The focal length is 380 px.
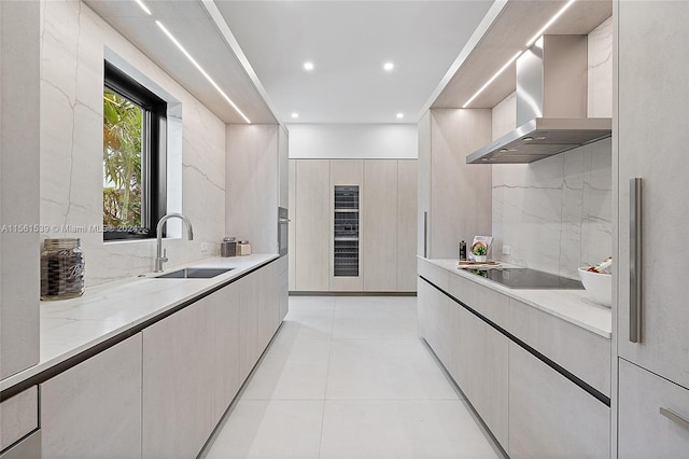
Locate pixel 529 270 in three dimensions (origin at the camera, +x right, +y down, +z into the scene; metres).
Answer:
(1.25, 0.28, 2.53)

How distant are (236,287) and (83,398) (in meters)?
1.37

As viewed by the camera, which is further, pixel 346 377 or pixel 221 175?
pixel 221 175

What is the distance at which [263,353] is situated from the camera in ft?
10.6

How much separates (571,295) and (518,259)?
1341 mm

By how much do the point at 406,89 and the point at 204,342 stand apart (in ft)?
12.5

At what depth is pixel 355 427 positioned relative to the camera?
6.86ft

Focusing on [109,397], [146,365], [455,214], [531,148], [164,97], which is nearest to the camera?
[109,397]

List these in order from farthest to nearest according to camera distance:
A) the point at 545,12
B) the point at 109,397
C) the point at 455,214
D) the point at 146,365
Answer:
the point at 455,214 → the point at 545,12 → the point at 146,365 → the point at 109,397

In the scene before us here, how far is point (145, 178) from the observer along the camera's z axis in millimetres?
2742

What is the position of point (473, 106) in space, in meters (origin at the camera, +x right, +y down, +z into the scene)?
(1.13, -1.09, 3.30)

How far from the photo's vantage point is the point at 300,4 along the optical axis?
277 centimetres

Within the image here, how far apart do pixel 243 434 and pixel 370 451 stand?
686mm

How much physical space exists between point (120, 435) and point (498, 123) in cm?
327

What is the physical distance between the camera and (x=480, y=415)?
6.77ft

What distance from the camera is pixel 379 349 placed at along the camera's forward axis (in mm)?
3445

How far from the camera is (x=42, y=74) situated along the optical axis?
1559 mm

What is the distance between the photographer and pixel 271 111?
3.45 metres

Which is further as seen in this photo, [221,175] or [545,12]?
[221,175]

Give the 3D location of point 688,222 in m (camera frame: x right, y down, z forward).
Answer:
(0.78, -0.02, 0.85)

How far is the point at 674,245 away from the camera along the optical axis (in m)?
0.88

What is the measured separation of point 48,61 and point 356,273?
15.8 feet
